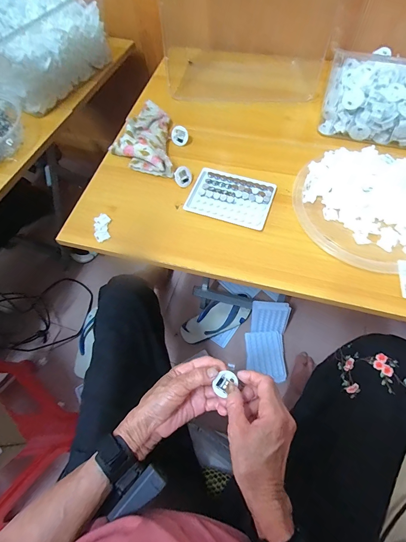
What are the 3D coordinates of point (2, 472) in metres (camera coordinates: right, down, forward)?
(-0.390, 0.392, 0.556)

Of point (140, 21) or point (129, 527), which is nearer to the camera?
point (129, 527)

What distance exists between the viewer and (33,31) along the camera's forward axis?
1.605 ft

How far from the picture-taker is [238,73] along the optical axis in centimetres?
63.5

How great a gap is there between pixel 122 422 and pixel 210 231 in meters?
0.286

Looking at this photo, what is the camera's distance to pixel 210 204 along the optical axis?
45.7cm

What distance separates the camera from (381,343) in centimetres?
40.7

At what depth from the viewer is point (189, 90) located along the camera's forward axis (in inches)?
25.32

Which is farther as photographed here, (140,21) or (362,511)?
(140,21)

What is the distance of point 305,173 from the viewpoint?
1.491ft

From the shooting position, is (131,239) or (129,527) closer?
(129,527)

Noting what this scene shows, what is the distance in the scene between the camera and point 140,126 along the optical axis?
49.5 cm

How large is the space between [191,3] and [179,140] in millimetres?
328

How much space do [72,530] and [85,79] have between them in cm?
72.9

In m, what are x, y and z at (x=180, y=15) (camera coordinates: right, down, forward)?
(-0.048, -0.537, 0.602)

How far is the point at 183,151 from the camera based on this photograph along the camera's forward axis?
53.0cm

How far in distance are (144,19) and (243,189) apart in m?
0.537

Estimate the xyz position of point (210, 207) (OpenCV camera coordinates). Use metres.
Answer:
(0.012, -0.100, 0.455)

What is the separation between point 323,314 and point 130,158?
26.86 inches

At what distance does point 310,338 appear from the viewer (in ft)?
2.823

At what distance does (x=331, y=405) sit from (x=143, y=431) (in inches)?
10.08

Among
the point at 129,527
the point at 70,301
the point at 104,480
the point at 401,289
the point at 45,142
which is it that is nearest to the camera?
the point at 129,527

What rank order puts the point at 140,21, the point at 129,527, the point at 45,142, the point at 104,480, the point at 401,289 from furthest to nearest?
the point at 140,21 → the point at 45,142 → the point at 401,289 → the point at 104,480 → the point at 129,527
